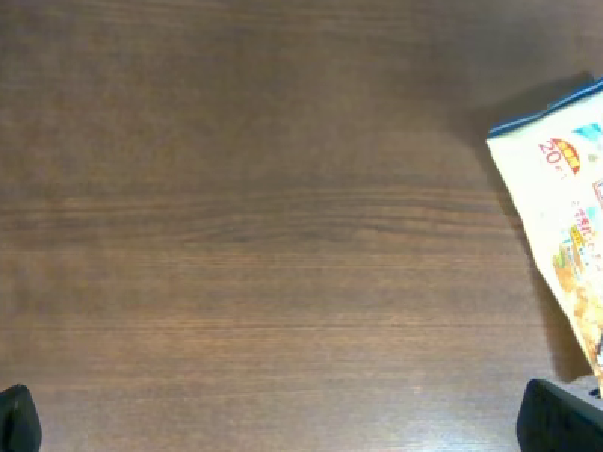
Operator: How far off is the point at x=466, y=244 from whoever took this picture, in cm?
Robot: 39.3 cm
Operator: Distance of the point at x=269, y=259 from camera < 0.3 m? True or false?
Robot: False
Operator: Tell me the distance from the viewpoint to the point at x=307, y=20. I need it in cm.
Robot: 40.4 cm
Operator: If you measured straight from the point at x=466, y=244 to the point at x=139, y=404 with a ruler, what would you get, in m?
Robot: 0.273 m
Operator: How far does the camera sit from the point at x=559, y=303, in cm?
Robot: 39.3 cm
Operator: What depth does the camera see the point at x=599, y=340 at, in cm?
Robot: 38.2 cm
